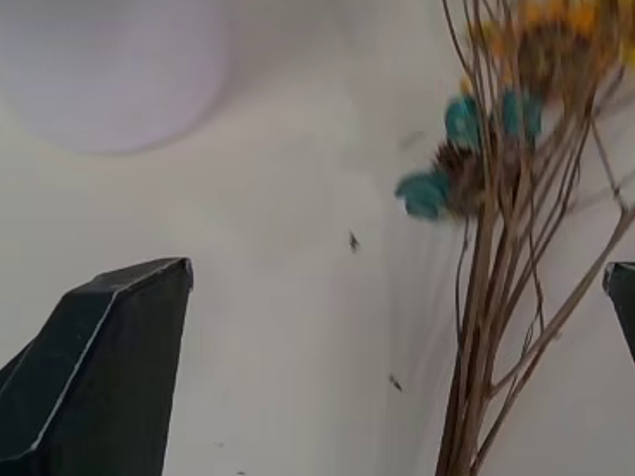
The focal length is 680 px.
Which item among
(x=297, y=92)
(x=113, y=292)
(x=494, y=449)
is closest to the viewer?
(x=113, y=292)

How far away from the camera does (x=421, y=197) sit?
8.41 inches

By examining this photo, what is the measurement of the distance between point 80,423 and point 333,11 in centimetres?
21.3

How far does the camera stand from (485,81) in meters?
0.22

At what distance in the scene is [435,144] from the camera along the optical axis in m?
0.23

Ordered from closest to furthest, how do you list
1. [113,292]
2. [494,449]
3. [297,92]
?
[113,292], [494,449], [297,92]

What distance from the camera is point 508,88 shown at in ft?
0.69

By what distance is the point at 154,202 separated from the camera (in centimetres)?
21.7

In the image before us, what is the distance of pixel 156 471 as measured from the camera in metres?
0.09

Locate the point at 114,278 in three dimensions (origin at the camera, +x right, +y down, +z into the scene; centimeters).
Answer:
(-2.5, 0.5, 8.7)

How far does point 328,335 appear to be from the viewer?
0.663ft

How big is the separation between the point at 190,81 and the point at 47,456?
0.17 metres

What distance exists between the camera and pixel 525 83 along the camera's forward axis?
0.21 m

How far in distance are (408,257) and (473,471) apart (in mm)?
65

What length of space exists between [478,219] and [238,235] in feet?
0.24

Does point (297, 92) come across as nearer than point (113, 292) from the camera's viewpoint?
No

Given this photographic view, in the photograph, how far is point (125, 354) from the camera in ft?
0.25

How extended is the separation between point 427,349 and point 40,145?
13.9cm

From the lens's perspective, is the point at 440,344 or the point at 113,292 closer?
the point at 113,292

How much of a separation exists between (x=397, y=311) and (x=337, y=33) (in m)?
0.11

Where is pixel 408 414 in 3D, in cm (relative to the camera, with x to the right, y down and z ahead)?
(2.6, 5.0, 19.4)

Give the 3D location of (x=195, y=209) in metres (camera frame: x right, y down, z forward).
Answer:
(-0.038, -0.009, 0.217)

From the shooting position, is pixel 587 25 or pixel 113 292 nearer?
pixel 113 292
